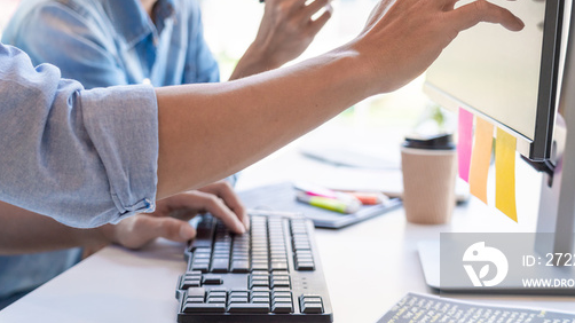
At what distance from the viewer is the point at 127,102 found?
62cm

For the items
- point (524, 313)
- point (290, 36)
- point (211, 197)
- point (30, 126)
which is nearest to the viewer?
point (30, 126)

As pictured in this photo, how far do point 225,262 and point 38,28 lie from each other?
2.39ft

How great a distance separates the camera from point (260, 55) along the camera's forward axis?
1209 mm

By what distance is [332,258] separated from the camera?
953mm

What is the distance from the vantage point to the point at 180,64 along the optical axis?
5.81ft

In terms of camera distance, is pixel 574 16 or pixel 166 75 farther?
pixel 166 75

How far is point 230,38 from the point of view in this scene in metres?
3.76

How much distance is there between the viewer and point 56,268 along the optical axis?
1.36m

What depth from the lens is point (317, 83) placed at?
646mm

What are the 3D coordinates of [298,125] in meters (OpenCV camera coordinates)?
(0.01, -0.03, 0.64)

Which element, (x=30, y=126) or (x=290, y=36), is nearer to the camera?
(x=30, y=126)

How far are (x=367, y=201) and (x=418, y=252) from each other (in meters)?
0.25

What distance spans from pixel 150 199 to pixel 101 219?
0.05 metres

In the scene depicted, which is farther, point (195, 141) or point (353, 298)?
point (353, 298)

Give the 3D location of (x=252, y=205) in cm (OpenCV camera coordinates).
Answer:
(-6, 7, 121)

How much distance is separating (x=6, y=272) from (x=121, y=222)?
40cm

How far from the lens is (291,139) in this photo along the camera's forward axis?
2.13ft

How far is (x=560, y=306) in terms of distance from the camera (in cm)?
78

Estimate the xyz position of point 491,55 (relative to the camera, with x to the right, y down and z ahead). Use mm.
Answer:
(228, -118, 861)

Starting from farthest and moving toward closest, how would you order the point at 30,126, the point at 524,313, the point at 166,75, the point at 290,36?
the point at 166,75 → the point at 290,36 → the point at 524,313 → the point at 30,126

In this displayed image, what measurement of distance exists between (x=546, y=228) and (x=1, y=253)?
0.74 meters

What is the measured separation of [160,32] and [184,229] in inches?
33.2
